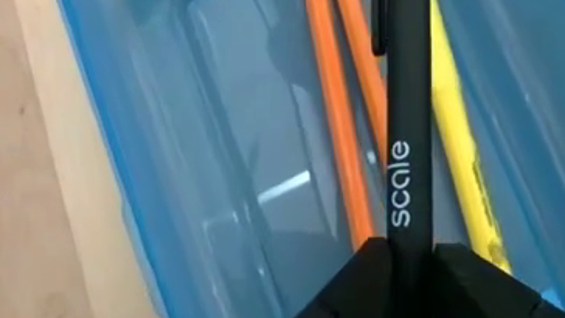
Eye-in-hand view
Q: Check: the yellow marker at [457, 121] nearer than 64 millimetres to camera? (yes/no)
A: no
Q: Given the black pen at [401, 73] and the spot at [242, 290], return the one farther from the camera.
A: spot at [242, 290]
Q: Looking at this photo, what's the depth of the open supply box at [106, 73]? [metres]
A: 0.167
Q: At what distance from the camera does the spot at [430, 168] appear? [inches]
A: 4.0
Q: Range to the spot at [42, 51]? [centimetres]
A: 16.9
